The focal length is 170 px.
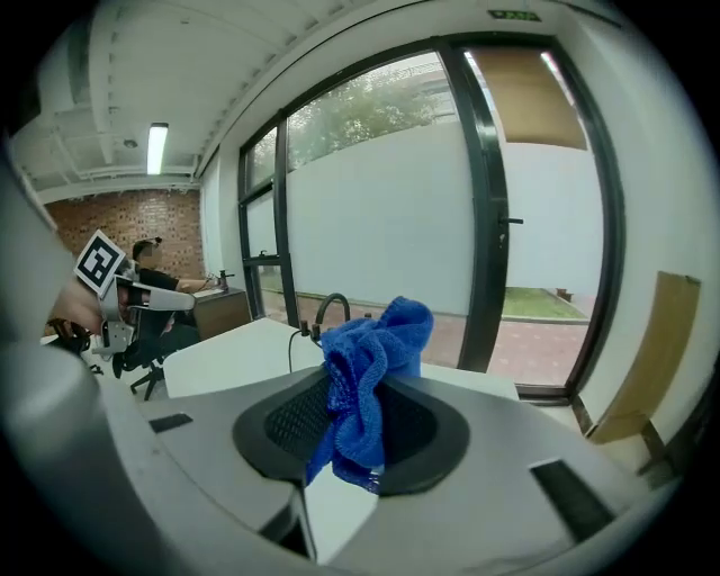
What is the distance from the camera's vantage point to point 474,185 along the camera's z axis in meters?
0.715

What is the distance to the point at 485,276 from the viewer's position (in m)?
0.775

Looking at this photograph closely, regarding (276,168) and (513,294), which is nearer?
(513,294)

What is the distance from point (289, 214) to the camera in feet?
4.721

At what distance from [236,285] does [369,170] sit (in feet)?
6.617

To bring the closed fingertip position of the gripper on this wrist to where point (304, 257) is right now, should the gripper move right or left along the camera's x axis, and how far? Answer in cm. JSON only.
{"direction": "left", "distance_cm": 47.0}

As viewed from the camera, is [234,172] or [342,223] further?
[234,172]

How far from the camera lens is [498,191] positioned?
645 millimetres

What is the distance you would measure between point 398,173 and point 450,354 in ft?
3.996

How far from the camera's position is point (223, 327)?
109.8cm

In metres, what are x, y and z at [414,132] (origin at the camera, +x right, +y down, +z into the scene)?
(0.345, -0.948, 0.799)

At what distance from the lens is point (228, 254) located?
1.787 meters

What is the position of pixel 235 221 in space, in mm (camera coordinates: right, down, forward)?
(-1549, -830, 1797)

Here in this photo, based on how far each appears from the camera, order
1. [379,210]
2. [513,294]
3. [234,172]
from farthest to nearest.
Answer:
[234,172] > [379,210] > [513,294]

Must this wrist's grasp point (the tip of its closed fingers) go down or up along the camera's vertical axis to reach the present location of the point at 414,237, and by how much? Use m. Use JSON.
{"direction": "up", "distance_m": 0.345}

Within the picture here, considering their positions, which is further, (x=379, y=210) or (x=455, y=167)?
(x=379, y=210)

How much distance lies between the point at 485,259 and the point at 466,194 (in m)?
0.370

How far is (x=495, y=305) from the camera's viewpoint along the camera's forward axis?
0.777 m

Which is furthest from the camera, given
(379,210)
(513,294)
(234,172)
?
(234,172)

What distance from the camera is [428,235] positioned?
925 mm

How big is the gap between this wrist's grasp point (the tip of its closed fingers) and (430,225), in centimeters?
99.1

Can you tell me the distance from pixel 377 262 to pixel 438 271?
0.393 meters

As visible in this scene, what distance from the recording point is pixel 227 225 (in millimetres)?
1729

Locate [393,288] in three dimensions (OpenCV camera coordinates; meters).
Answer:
(0.230, 0.013, 1.107)

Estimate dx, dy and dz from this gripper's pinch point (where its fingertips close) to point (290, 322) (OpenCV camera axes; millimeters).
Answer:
(-683, 312, 1543)

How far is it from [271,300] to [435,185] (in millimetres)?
2090

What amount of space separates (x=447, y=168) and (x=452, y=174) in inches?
2.03
